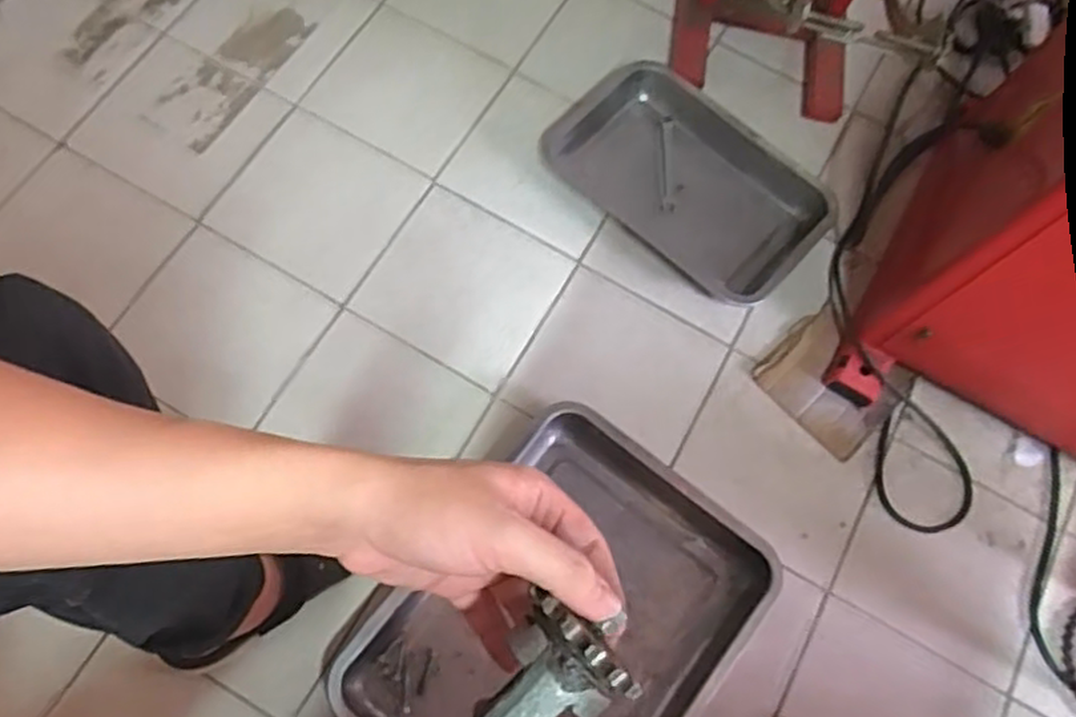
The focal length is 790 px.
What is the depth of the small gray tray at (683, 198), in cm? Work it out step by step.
Edges: (573, 103), (791, 272)
True size: about 32.6 cm
Size in pixels = sqrt((791 - 573)^2 + (272 - 103)^2) = 276 px
Depth = focal length * true size / size in pixels = 790 * 32.6 / 276 = 93.3 cm
